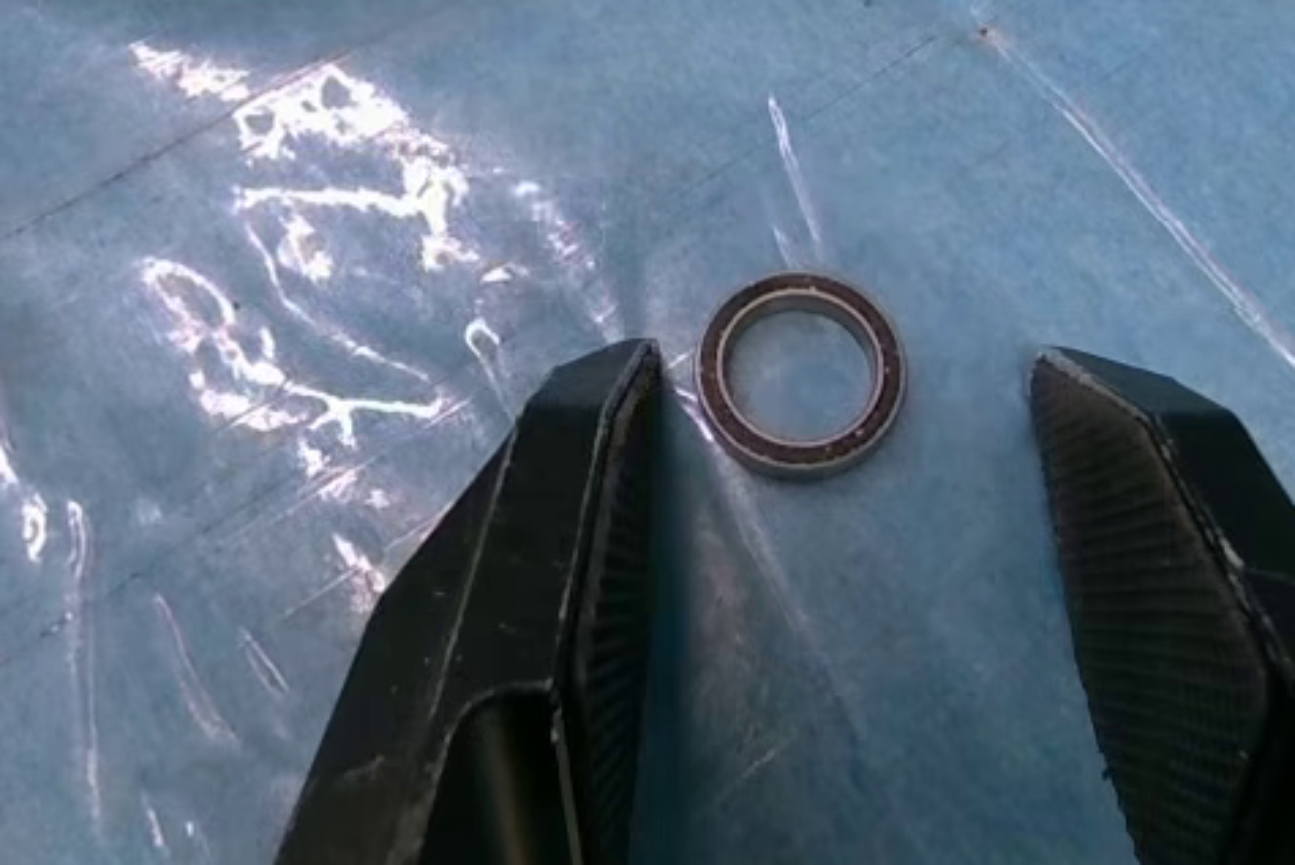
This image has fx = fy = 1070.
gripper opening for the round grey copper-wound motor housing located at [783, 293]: 2.0 centimeters
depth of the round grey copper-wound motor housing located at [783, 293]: 10.9 centimeters
